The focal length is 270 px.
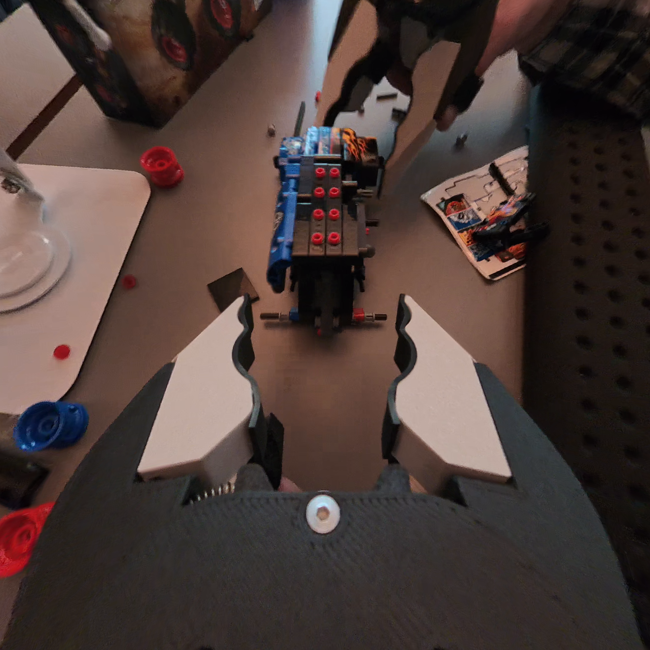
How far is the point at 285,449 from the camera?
0.184 metres

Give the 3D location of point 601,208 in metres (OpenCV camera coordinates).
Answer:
(0.226, -0.095, 0.223)

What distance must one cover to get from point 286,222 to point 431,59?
0.510 ft

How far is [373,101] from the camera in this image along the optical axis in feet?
0.999

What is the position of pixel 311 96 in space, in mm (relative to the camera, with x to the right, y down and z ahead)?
(-16, -259, 308)

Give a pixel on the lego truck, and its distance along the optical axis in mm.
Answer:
(323, 218), 154 mm

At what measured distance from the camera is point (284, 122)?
294mm

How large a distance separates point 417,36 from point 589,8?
0.140 metres

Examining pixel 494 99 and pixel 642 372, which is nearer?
pixel 642 372

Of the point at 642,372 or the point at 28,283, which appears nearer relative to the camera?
the point at 642,372

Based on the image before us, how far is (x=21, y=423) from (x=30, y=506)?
5.4 centimetres

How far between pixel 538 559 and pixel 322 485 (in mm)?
149

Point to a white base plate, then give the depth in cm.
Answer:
[70,246], 23.3 cm

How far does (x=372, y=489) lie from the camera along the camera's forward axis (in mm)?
175

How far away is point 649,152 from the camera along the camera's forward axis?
0.273 metres

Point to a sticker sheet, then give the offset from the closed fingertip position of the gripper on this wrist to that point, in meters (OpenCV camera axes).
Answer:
(457, 211), offset (0.120, -0.088, 0.095)

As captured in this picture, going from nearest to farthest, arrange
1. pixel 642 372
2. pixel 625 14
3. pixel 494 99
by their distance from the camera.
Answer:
pixel 642 372 < pixel 625 14 < pixel 494 99

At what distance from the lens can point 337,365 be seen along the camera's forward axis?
0.666 ft

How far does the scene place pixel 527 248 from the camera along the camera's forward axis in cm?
22.9

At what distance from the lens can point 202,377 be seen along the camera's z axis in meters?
0.083

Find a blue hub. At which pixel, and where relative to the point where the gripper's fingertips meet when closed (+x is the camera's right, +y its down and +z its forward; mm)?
(49,425), offset (-183, 82, 29)
